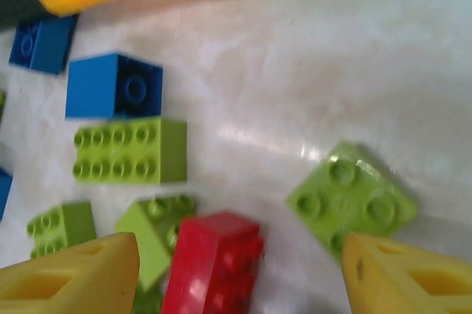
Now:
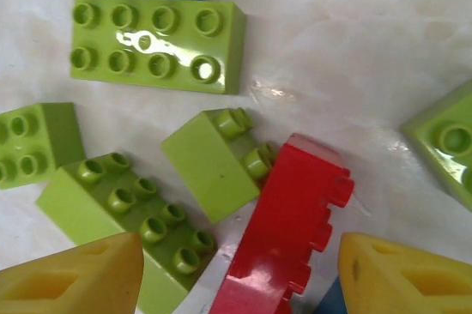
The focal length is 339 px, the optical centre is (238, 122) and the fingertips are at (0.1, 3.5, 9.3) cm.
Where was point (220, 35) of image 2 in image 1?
[153, 142]
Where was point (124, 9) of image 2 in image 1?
[99, 133]
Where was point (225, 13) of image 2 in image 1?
[155, 126]
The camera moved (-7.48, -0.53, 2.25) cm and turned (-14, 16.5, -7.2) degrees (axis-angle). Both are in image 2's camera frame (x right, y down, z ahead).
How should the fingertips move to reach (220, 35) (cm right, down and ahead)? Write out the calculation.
In image 1: (153, 142)
Lens distortion: small
Corrected for the turn = (153, 142) rotated by (14, -16.5, 7.2) degrees = (38, 36)
Shift in x = 38 - 220 = -182 px
Pixels from centre = 38 - 238 = -200 px
Depth = (focal length × move right - pixels from centre × move ahead) / shift = (339 × (-7.48) - (-200) × 2.25) / (-182) = (-2535.72 - (-450)) / (-182) = -2085.72 / (-182) = 11.5 cm
Right of the camera = (x - centre x) × depth / focal length = (220 - 238) × 11.5 / 339 = -0.6 cm
Down from the camera = (y - centre y) × depth / focal length = (35 - 122) × 11.5 / 339 = -3.0 cm
Offset = (right, down, depth) - fingertips = (-0.6, -3.0, 11.5) - (0.1, 3.5, 9.3) = (-0.7, -6.5, 2.2) cm
Between the fingers? no
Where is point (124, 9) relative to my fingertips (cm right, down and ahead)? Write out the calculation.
In image 1: (99, 133)
Lens distortion: small
Corrected for the turn = (99, 133) rotated by (14, -16.5, 7.2) degrees = (-37, 14)
Shift in x = -37 - 124 = -161 px
Pixels from centre = -37 - 238 = -275 px
Depth = (focal length × move right - pixels from centre × move ahead) / shift = (339 × (-7.48) - (-275) × 2.25) / (-161) = (-2535.72 - (-618.75)) / (-161) = -1916.97 / (-161) = 11.9 cm
Right of the camera = (x - centre x) × depth / focal length = (124 - 238) × 11.9 / 339 = -4.0 cm
Down from the camera = (y - centre y) × depth / focal length = (9 - 122) × 11.9 / 339 = -4.0 cm
Offset = (right, down, depth) - fingertips = (-4.0, -4.0, 11.9) - (0.1, 3.5, 9.3) = (-4.1, -7.5, 2.6) cm
Between the fingers? no
